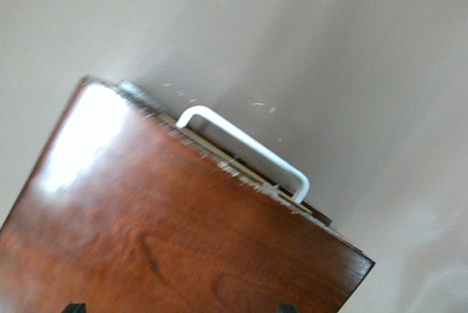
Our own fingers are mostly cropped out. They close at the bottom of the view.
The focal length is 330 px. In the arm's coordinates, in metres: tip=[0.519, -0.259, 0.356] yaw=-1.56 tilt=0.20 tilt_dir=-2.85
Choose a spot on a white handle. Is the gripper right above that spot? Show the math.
White handle: pixel (201, 110)
Going straight down, the gripper lands at: (182, 210)
Offset right in the picture ≈ 0.024 m
Offset up in the picture ≈ 0.089 m
Picture right, in the arm's axes = (cos(yaw), sin(yaw)) = (cos(-1.56), sin(-1.56)) = (0.011, -1.000)
Picture up, in the arm's axes = (-sin(yaw), cos(yaw)) = (1.000, 0.011)
Move = offset right × picture right + offset up × picture up = 0.024 × (0.011, -1.000) + 0.089 × (1.000, 0.011) = (0.089, -0.023) m
Goal = tip + move = (0.519, -0.259) + (0.089, -0.023) = (0.608, -0.282) m
Length of the move = √(0.089² + (-0.023)²) = 0.092 m
Lined up (within 0.02 m)? 0.092 ≥ 0.02, so no
